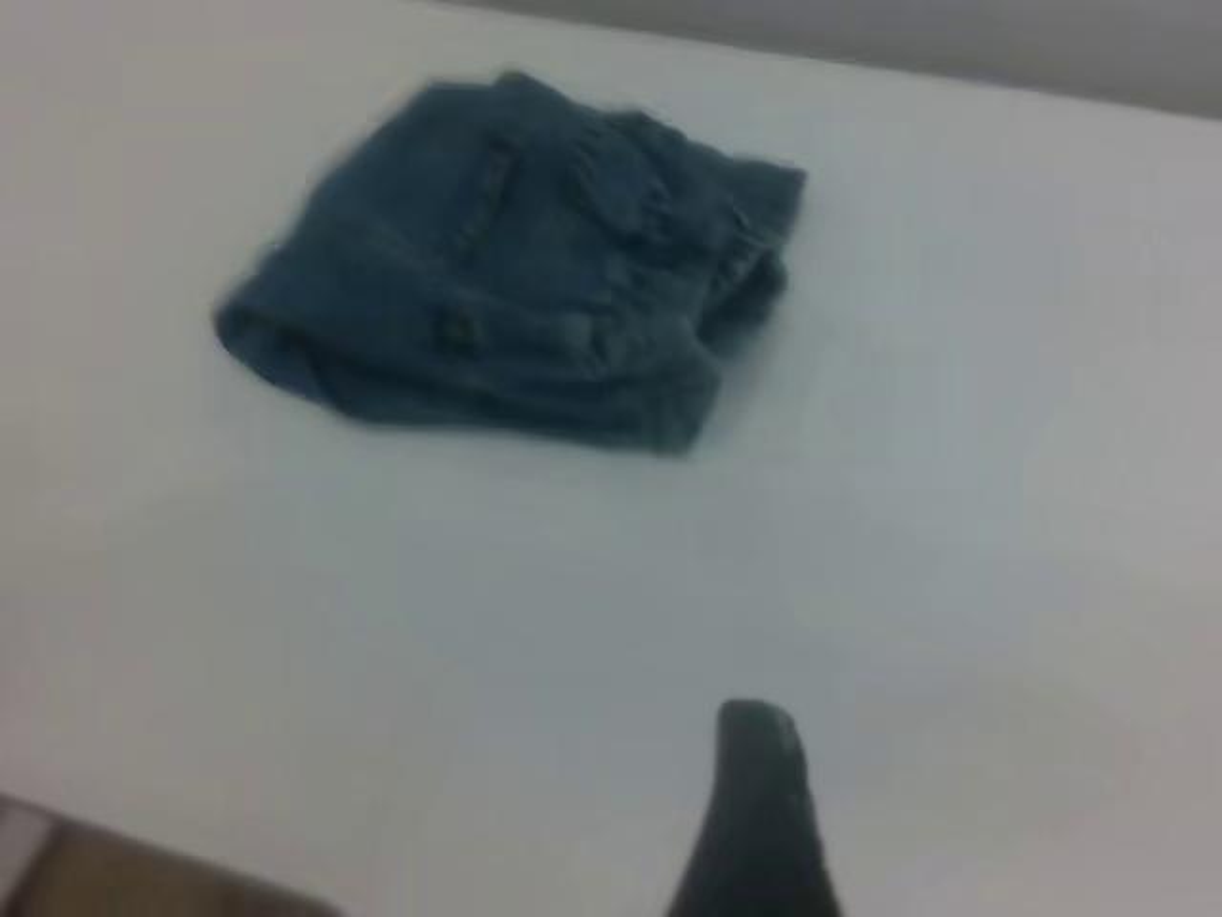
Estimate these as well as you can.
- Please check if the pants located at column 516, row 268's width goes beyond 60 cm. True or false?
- False.
